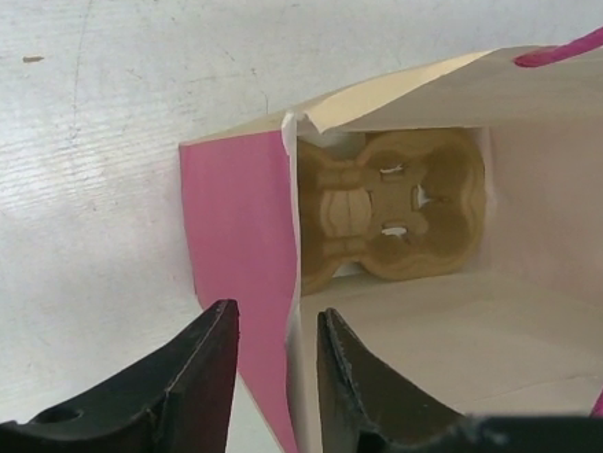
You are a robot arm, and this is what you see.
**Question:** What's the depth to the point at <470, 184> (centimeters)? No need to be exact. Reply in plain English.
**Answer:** From the lens, the point at <470, 184> is about 38 centimeters away.

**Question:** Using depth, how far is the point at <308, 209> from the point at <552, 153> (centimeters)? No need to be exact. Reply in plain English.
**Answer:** Straight-line distance, the point at <308, 209> to the point at <552, 153>: 15 centimeters.

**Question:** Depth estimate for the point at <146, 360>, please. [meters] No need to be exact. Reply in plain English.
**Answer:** In camera coordinates, the point at <146, 360> has a depth of 0.10 meters.

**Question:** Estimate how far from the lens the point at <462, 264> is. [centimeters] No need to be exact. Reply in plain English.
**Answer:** From the viewpoint of this photo, the point at <462, 264> is 40 centimeters away.

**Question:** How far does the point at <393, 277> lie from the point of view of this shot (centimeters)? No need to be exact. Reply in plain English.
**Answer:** The point at <393, 277> sits 39 centimeters from the camera.

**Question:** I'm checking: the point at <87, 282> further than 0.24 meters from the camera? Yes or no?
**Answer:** yes

